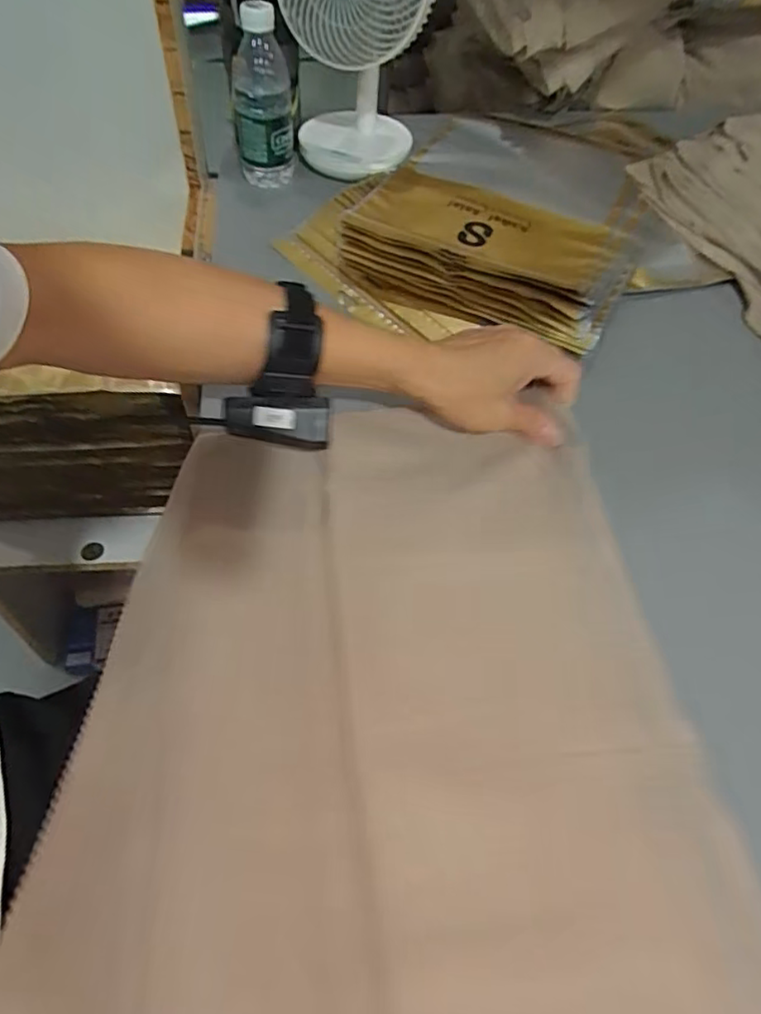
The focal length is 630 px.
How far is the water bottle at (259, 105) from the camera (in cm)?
67.4
